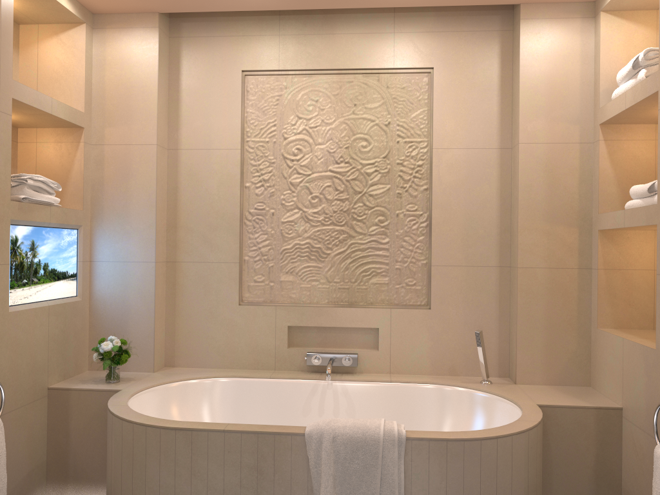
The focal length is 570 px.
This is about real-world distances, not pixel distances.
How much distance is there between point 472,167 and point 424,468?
1.67 m

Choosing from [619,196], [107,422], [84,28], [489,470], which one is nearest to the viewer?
[489,470]

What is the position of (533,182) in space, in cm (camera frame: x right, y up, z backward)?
(104, 33, -293)

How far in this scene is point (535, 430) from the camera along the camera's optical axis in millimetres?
2260

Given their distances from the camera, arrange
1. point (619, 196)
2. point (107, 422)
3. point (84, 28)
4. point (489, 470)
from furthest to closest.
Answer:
point (84, 28) → point (619, 196) → point (107, 422) → point (489, 470)

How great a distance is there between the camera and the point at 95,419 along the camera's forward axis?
2733 mm

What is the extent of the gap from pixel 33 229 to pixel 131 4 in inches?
51.0

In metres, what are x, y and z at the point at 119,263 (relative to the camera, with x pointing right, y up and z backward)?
(-1.15, -0.09, -3.12)

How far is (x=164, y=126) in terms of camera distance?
3.21 m

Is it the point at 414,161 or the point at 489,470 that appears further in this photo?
the point at 414,161

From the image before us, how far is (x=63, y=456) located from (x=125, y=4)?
91.0 inches

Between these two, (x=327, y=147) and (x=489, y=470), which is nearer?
(x=489, y=470)

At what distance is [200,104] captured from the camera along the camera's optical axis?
10.6ft

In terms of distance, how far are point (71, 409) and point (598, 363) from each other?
8.42 feet

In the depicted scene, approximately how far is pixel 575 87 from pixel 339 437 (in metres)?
2.12

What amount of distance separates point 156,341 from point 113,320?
258 millimetres

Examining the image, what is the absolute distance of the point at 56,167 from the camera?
3077 millimetres

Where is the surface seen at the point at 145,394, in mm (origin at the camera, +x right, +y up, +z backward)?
(-888, -711, -2759)

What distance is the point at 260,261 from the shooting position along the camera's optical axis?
10.6 ft

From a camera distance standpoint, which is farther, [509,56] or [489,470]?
[509,56]

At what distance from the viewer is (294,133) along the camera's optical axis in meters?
3.22

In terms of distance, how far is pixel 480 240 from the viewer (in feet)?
10.2

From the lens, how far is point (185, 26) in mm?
3253
